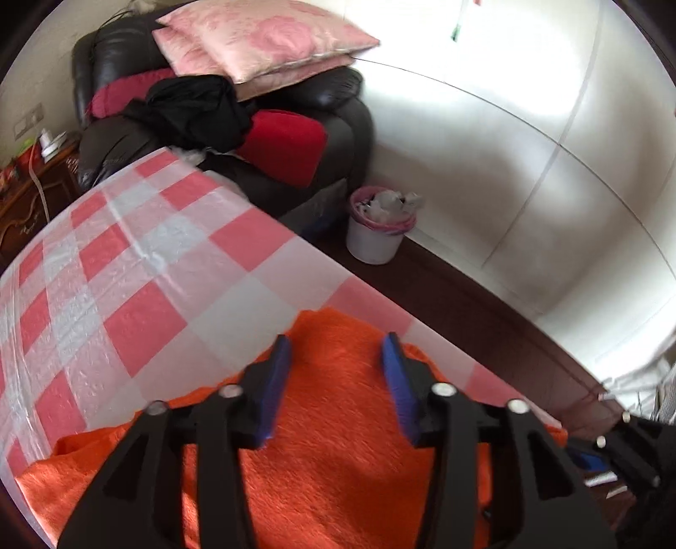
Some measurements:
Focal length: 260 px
Give the 3D distance separating the surface at 272,338 and the white bin at 375,228. No need to be exact. approximately 711 millimetres
What distance is there between the black leather armchair at 338,110 and the pants at 333,422? No need to be exact. approximately 836 millimetres
Which of these is closer to the viewer: the pants at 333,422 or the white bin at 375,228? the pants
Taking 900 millimetres as the threshold, is the black leather armchair at 338,110 beyond it from the camera? Write 1 for yes and 0 for no. 0
Any idea how far the surface at 384,364 is from the surface at 498,97? No need to be exact. approximately 824 millimetres
